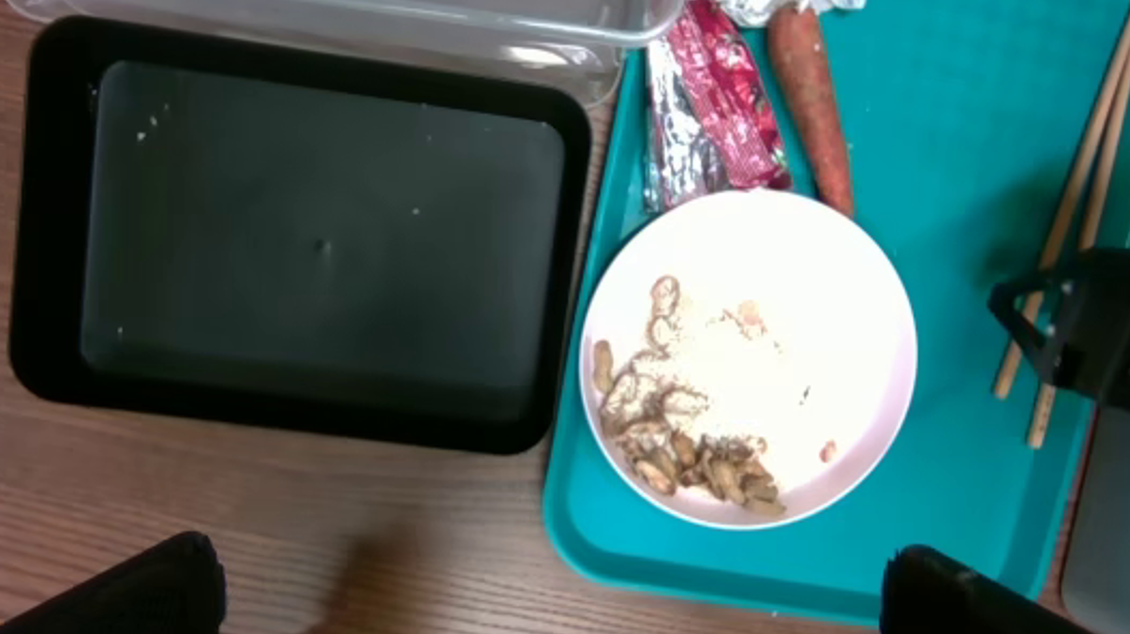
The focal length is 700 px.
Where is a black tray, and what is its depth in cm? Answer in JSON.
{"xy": [303, 208], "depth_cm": 37.5}
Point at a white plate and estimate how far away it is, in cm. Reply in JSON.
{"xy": [760, 247], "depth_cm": 38.3}
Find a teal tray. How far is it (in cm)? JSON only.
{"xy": [970, 58], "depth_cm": 38.9}
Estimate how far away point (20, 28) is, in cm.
35.6
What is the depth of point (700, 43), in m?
0.351
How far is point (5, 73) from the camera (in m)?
0.358
